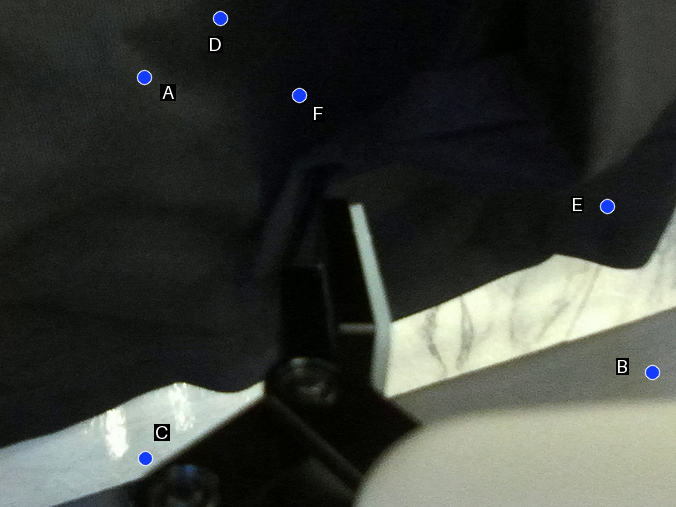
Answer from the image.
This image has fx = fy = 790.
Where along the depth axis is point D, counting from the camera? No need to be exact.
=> 151 mm
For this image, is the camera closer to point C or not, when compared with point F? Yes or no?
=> no
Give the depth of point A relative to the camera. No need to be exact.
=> 153 mm
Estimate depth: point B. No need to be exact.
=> 362 mm
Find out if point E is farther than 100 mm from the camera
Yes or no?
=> yes
